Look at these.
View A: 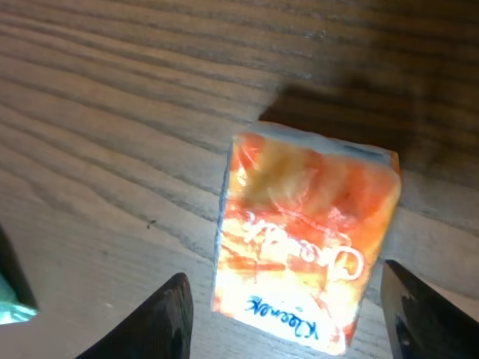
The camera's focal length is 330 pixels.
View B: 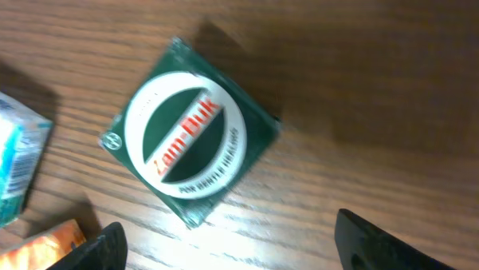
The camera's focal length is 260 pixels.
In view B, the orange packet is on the left.
